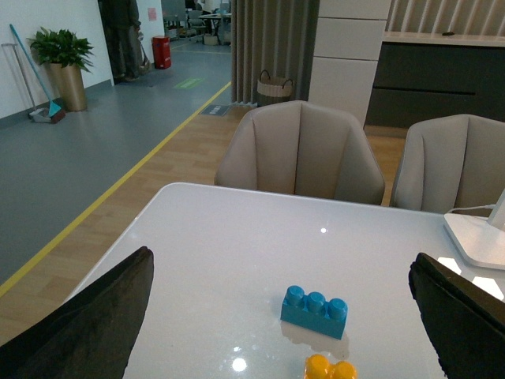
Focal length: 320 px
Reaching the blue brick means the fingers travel 7 cm right, 30 cm down and 23 cm forward.
